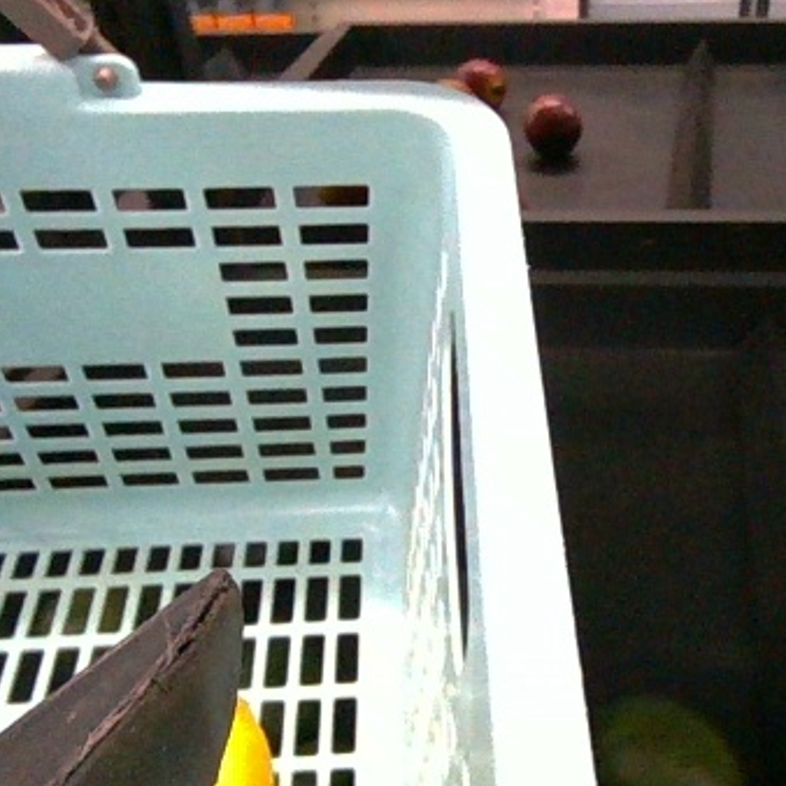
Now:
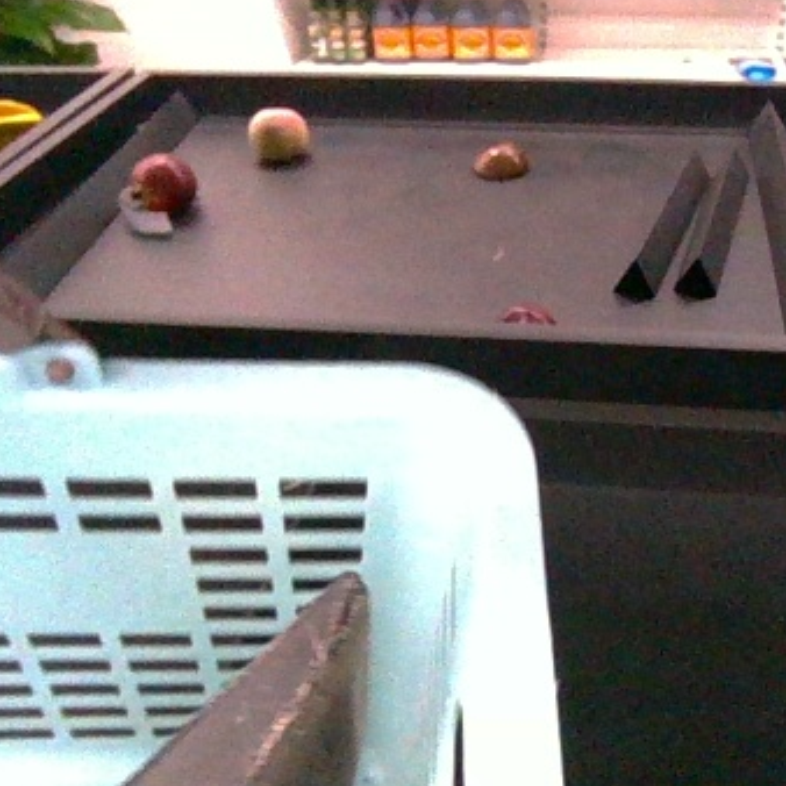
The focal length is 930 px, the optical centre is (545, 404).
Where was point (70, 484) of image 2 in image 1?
[116, 196]
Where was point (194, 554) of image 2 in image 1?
[223, 270]
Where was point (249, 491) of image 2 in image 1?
[269, 201]
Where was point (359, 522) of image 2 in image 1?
[363, 232]
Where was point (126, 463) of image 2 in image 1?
[162, 172]
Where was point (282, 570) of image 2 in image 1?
[299, 287]
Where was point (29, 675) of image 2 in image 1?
[79, 414]
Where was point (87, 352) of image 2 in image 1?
[128, 62]
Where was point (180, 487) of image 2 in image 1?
[209, 196]
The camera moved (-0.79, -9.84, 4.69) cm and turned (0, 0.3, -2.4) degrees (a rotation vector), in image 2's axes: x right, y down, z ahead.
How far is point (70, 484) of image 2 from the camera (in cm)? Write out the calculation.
Same point in image 1: (116, 196)
Lens distortion: small
Corrected for the turn = (116, 196) rotated by (0, -0.3, 2.4) degrees = (119, 178)
Parallax in y = 178 - 484 = -306 px
Pixels from centre = 178 - 404 = -226 px
Depth = (focal length * move down - pixels from centre * move ahead) / parallax = (930 * (-9.84) - (-226) * 4.69) / (-306) = (-9151.2 - (-1059.94)) / (-306) = -8091.26 / (-306) = 26.4 cm
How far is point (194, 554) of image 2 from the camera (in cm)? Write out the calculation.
Same point in image 1: (223, 270)
Lens distortion: small
Corrected for the turn = (223, 270) rotated by (0, -0.3, 2.4) degrees = (223, 256)
Parallax in y = 256 - 554 = -298 px
Pixels from centre = 256 - 404 = -148 px
Depth = (focal length * move down - pixels from centre * move ahead) / parallax = (930 * (-9.84) - (-148) * 4.69) / (-298) = (-9151.2 - (-694.12)) / (-298) = -8457.08 / (-298) = 28.4 cm
